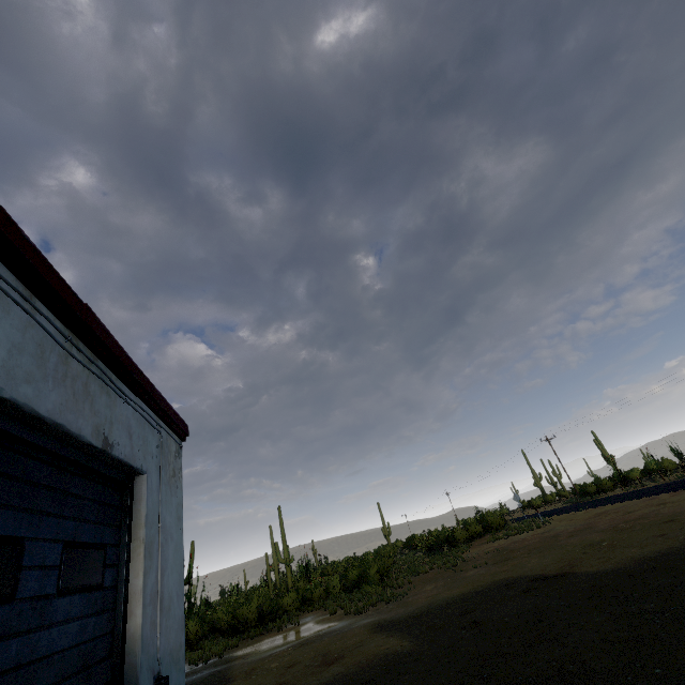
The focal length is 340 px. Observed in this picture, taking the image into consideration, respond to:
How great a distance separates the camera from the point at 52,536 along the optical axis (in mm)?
2445

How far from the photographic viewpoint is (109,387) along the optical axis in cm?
329

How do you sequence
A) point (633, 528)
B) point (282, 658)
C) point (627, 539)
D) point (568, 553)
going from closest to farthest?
point (282, 658)
point (627, 539)
point (568, 553)
point (633, 528)

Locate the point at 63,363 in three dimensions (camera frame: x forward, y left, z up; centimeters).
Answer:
(262, 214, -16)

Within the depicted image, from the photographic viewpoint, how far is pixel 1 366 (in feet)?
6.60

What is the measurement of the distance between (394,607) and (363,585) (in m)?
7.56

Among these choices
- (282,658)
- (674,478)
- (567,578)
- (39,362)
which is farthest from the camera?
(674,478)

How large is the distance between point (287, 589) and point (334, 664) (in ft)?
136

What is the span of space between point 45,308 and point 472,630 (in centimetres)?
1004

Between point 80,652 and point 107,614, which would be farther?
point 107,614

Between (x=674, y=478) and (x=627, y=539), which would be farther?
(x=674, y=478)

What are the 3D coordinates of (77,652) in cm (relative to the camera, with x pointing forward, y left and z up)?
(250, 194, -226)

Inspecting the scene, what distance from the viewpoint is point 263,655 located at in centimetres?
1252

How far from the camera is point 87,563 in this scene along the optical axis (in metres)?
2.79

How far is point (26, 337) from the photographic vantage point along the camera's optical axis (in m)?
2.26

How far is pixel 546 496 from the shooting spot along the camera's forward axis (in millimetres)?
62562

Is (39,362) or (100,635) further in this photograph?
(100,635)

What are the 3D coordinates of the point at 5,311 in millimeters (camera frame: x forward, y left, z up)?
(2117, 2081, 189)

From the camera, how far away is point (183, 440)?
5348mm

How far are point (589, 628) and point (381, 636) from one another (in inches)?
230

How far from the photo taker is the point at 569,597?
26.2 ft

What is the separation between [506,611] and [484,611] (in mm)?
983

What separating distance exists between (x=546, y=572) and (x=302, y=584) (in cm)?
3789
